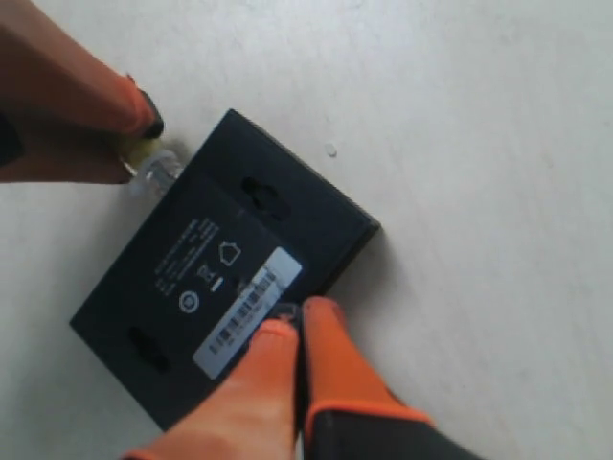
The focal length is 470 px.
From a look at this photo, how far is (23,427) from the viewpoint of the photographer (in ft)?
0.559

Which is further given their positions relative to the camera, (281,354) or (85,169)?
(85,169)

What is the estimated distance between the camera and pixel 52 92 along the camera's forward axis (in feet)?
0.349

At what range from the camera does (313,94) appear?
148 millimetres

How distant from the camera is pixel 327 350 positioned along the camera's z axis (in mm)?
91

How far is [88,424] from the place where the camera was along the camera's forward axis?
6.38 inches

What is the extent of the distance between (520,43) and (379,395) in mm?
104

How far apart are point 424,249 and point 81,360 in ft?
0.402

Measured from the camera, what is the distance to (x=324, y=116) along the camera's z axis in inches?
5.75

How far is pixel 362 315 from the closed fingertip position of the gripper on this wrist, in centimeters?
2.4

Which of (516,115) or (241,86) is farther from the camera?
(241,86)

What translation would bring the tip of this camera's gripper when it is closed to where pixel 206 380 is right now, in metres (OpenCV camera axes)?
(-0.025, 0.013, 0.003)

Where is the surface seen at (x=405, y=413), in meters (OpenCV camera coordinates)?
(0.015, 0.031, 0.072)

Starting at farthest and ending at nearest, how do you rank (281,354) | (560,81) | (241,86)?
(241,86) → (560,81) → (281,354)

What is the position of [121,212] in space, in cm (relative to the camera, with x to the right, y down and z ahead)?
(-6.4, 0.1, 16.6)

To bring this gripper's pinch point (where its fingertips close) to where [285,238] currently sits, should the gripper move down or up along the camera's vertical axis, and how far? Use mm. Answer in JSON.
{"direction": "up", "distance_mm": 24}

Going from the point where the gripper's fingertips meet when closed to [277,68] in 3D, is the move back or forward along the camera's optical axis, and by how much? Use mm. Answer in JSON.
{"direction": "forward", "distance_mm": 32}

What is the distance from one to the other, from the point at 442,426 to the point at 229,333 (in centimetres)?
6.3

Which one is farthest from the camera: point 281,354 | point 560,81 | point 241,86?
point 241,86

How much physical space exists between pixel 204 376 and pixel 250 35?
0.348ft

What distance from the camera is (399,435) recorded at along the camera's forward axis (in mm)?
65

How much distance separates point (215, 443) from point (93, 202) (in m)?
0.130

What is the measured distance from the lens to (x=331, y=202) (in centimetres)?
11.8

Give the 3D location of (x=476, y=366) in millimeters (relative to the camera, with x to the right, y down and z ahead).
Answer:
(46, 42, 127)

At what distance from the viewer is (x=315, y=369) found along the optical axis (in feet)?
0.281

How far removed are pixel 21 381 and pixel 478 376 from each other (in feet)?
0.513

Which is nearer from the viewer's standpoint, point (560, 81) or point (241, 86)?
point (560, 81)
